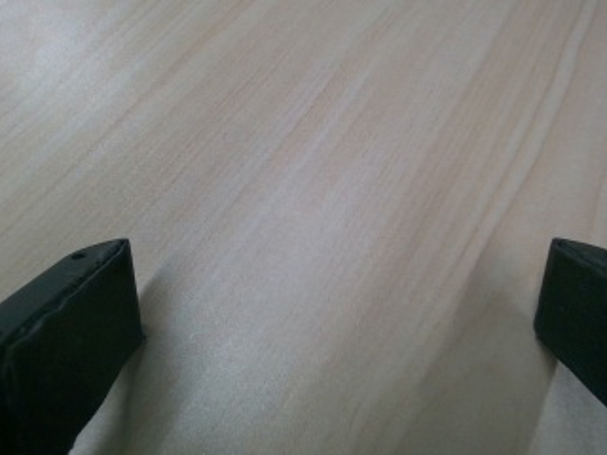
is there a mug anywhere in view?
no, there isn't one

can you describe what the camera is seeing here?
a pale surface with a streaky wood grain fills most of the view, with the grain running diagonally. two dark gripper fingers poke in from the lower left and right edges. there's nothing sitting on the surface between them.

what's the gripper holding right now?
nothing, it's empty

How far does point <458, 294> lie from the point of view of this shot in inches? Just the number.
4.2

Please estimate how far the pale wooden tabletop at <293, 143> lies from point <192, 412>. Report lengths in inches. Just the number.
3.1

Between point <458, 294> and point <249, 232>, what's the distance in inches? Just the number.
2.3

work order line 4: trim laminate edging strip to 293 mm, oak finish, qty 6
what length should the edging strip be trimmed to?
293 mm

